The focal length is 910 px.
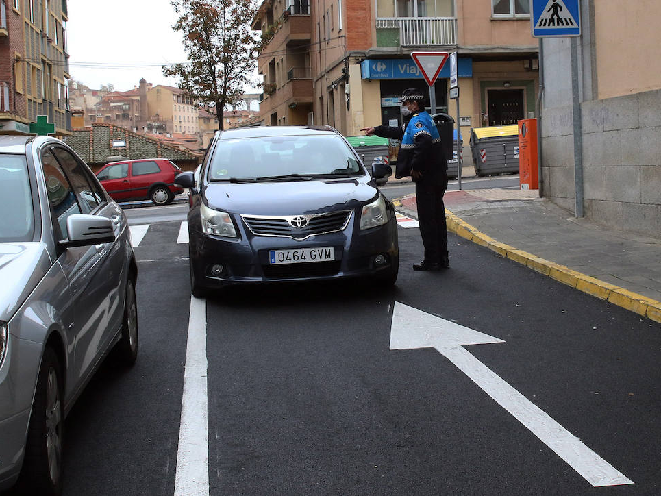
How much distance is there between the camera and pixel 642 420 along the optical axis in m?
4.52

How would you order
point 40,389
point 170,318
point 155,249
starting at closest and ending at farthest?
point 40,389
point 170,318
point 155,249

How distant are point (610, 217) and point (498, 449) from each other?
782cm

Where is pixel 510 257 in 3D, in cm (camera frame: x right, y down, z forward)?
(201, 11, 1010)

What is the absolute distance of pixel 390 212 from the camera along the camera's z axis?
27.0 feet

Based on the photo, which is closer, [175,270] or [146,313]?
[146,313]

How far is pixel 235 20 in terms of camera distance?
4751 centimetres

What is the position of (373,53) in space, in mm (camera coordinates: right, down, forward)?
(1684, -7569, 35429)

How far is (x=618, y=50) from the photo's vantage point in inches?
441

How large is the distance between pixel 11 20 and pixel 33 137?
35.8m

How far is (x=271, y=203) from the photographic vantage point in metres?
7.81

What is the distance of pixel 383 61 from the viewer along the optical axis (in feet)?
118

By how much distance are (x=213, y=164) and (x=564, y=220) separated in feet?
17.9

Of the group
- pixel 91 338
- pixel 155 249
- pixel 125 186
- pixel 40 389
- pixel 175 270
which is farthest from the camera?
pixel 125 186

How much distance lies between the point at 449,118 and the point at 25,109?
33097 mm

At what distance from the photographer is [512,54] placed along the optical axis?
119 feet

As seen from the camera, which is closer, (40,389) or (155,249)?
(40,389)

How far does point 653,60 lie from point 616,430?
7.12 m

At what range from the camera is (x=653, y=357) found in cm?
576

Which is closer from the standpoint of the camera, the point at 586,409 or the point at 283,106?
the point at 586,409

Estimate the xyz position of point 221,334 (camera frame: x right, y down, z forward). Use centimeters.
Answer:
(-82, 65, 690)

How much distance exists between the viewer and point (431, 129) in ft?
30.8

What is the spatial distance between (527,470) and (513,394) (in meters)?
1.20
